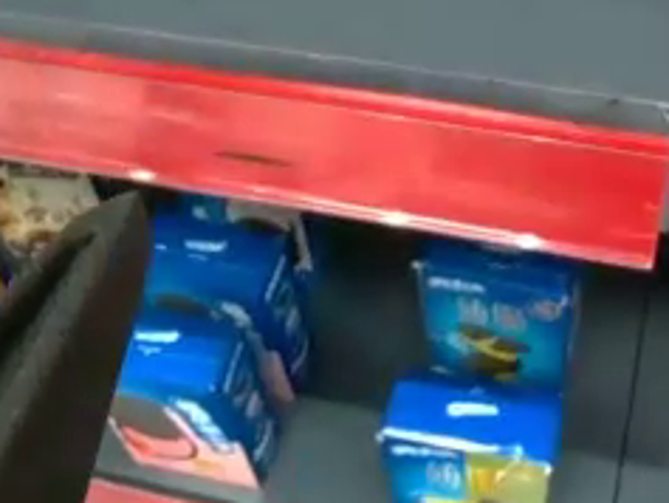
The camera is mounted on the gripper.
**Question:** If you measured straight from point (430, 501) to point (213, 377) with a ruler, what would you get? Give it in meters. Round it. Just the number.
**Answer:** 0.15

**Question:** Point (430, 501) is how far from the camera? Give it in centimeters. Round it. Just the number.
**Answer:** 57

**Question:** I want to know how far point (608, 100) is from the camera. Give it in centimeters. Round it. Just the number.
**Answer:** 26

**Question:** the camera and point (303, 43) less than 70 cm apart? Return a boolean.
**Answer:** True

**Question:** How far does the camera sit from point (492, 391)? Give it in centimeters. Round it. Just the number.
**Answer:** 52

